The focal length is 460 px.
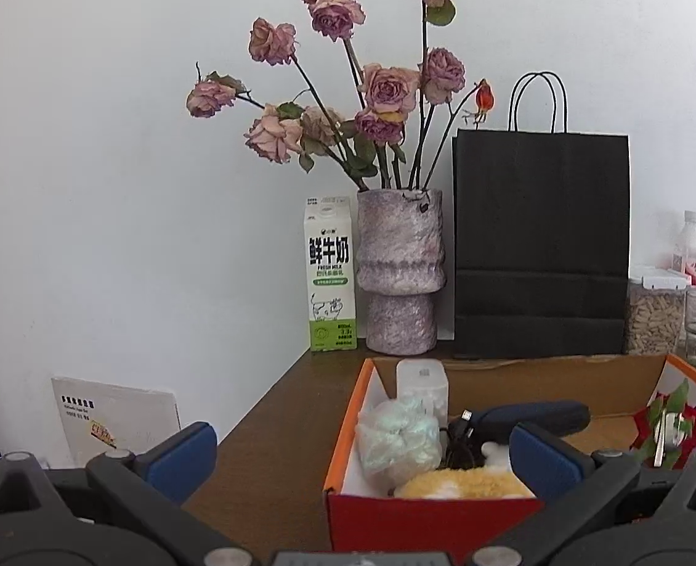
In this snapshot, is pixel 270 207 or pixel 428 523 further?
pixel 270 207

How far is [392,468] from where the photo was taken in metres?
0.281

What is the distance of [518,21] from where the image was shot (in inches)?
25.43

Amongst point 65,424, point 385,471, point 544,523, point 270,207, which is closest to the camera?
point 544,523

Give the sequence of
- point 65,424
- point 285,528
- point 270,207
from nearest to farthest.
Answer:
point 285,528 → point 270,207 → point 65,424

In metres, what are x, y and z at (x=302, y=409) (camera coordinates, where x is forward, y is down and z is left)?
(0.512, 0.143, 0.053)

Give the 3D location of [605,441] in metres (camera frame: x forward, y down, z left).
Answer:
(0.380, 0.152, -0.252)

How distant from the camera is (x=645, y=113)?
2.036 feet

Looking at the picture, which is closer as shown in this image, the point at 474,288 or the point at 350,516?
the point at 350,516

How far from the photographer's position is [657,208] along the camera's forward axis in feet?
2.112

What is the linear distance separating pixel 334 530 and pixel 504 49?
728 mm

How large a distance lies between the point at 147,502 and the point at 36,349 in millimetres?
1258

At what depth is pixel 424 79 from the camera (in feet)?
1.766

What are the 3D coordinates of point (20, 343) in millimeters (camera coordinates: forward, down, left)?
(1044, 151, 919)

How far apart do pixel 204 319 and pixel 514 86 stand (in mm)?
705

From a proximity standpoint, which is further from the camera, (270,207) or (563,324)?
(270,207)

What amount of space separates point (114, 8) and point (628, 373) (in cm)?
116.1

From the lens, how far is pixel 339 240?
2.266ft

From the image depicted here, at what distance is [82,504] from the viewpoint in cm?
8.1

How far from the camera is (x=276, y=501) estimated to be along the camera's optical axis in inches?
13.34

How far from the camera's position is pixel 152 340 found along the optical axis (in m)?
0.918

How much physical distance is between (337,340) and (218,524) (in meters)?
0.425

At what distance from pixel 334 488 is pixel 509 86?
2.202 ft
